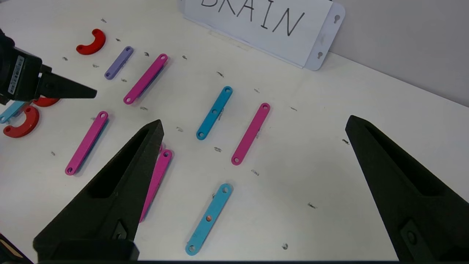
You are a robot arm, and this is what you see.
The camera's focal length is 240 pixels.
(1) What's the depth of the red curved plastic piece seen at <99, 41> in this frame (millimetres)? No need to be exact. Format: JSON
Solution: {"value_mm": 526}
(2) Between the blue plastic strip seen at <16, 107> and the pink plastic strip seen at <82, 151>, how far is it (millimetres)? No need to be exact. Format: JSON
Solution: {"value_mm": 184}
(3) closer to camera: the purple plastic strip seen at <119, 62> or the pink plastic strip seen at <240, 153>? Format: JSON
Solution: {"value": "pink plastic strip"}
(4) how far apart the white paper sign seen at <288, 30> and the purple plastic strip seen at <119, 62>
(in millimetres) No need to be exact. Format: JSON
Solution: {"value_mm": 351}
